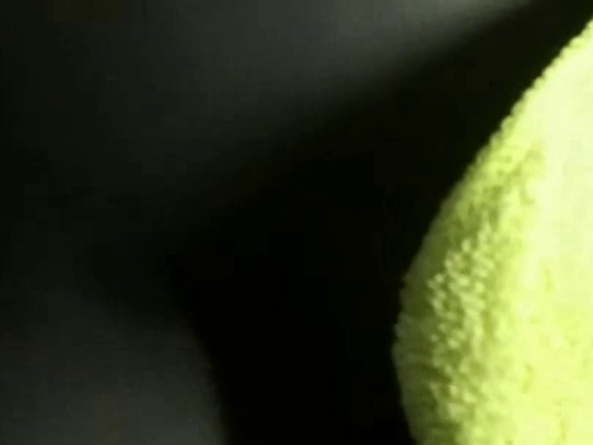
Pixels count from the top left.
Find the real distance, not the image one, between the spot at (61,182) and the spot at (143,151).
Around 1.4 cm.
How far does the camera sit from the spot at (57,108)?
That's 16.9 cm.
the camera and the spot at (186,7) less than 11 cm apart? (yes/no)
No.
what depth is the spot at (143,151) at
It's roughly 17.5 cm from the lens.
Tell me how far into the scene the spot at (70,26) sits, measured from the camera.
About 16.8 cm.
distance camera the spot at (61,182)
That's 17.1 cm.
